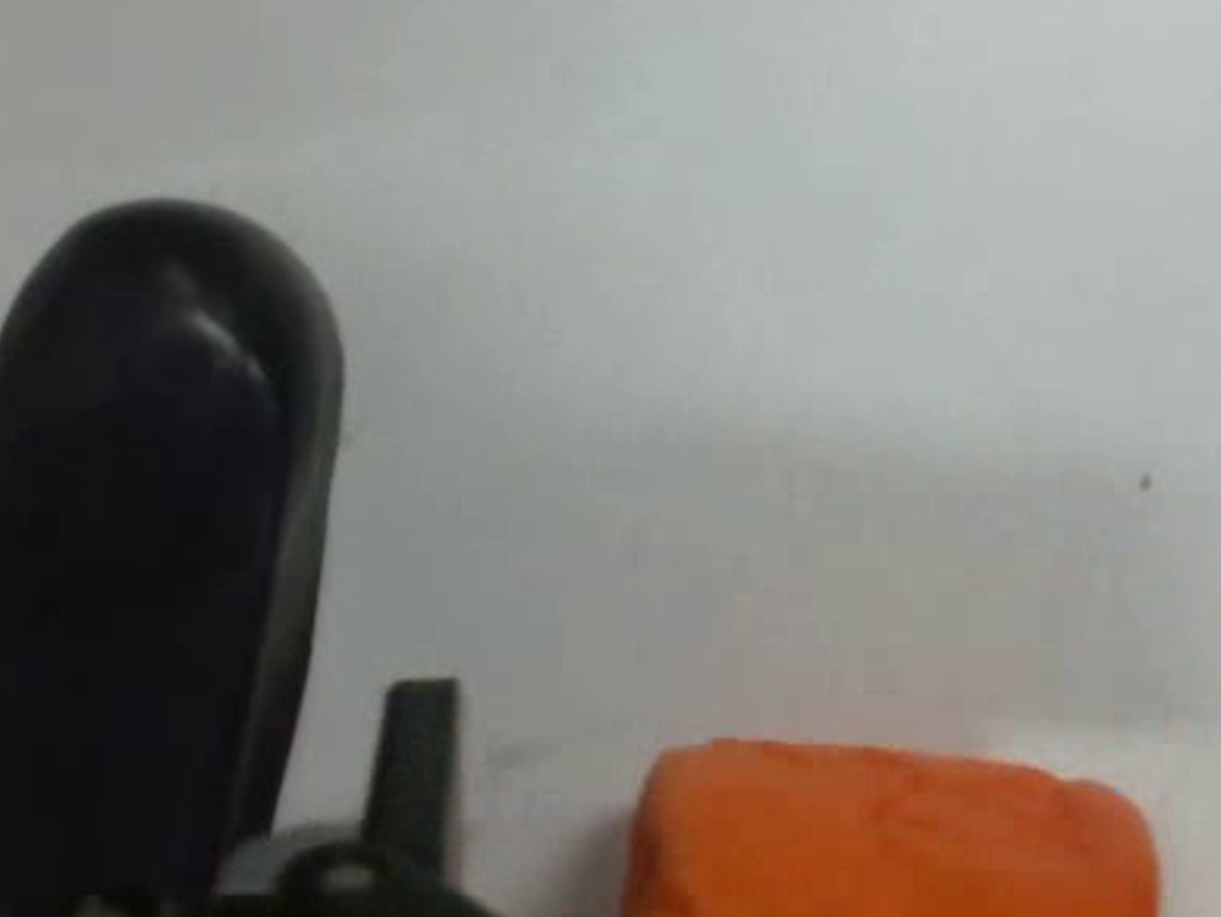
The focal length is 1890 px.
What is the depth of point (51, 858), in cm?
20.9
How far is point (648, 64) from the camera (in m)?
0.242
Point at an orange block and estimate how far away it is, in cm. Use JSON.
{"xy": [830, 893], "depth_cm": 18.7}
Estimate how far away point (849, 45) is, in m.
0.243
